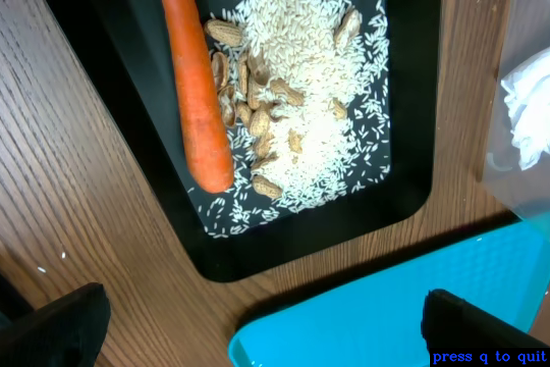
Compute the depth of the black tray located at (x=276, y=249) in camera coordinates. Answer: around 26.6 cm
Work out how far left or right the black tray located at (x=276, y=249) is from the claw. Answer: right 0.8 cm
